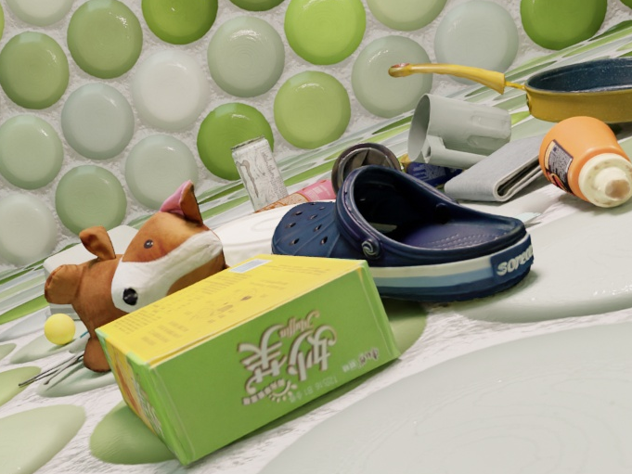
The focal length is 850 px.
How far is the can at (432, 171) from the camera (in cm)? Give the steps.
Edges: (402, 159), (462, 171)
True size ≈ 8.3 cm
Size in the image = √((462 − 402)² + (171 − 159)²) = 61 px
Distance from the camera = focal length × true size / size in the image = 850 × 8.3 / 61 = 115.7 cm
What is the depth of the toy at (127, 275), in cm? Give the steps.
Edges: (50, 303), (190, 181)
True size ≈ 17.7 cm
Size in the image = √((190 − 50)² + (303 − 181)²) = 186 px
Distance from the camera = focal length × true size / size in the image = 850 × 17.7 / 186 = 80.9 cm
